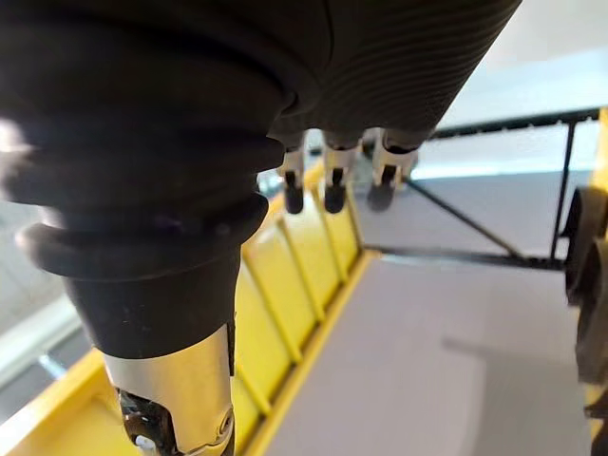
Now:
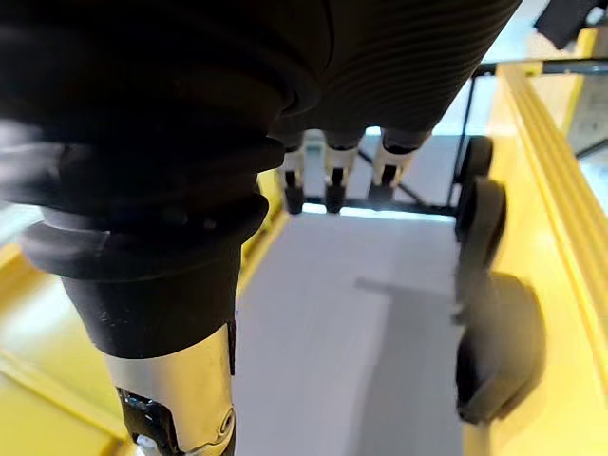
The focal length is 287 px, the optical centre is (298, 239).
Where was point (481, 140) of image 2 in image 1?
[592, 193]
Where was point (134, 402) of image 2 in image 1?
on the gripper
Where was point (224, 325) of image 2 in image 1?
on the gripper
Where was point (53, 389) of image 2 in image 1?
hidden
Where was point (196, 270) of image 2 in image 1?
on the gripper
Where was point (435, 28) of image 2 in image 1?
on the gripper
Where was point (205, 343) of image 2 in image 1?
on the gripper
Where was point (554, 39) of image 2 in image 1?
out of view
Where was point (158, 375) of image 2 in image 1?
on the gripper
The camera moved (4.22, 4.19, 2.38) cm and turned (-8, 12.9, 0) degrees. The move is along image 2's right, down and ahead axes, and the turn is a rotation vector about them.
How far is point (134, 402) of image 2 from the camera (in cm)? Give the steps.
In image 1: it moves with the camera, so can't triangulate
Depth ≈ 7.2 cm
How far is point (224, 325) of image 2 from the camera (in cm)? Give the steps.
In image 1: it moves with the camera, so can't triangulate
Depth ≈ 7.4 cm
